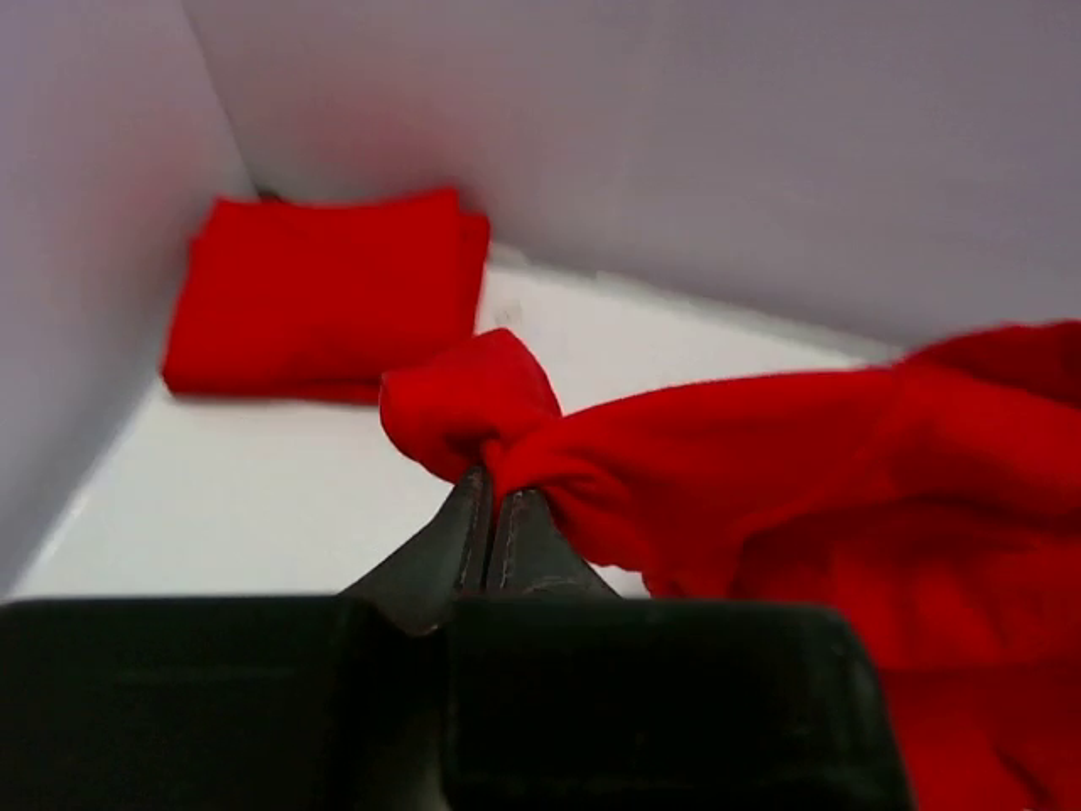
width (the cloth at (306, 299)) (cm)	24.7
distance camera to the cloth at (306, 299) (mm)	545
